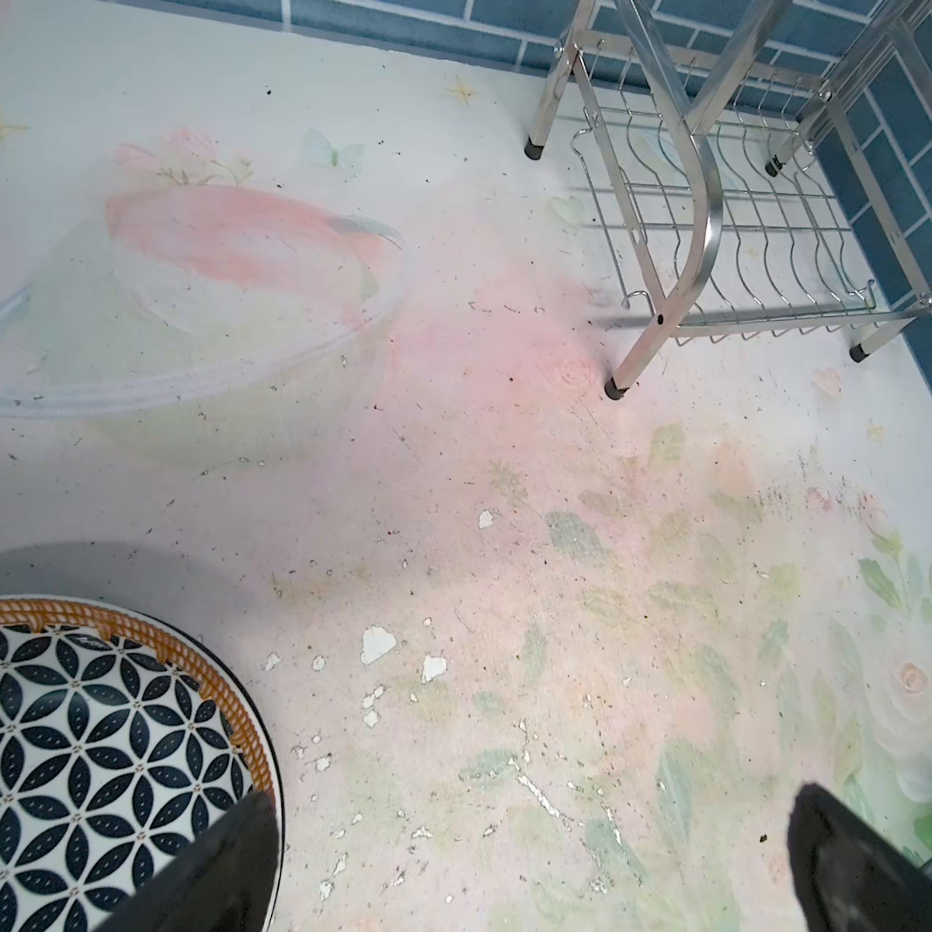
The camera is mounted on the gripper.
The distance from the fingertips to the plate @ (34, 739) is 256 mm.
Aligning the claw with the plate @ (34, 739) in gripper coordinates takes 216 mm to the left and 100 mm down.
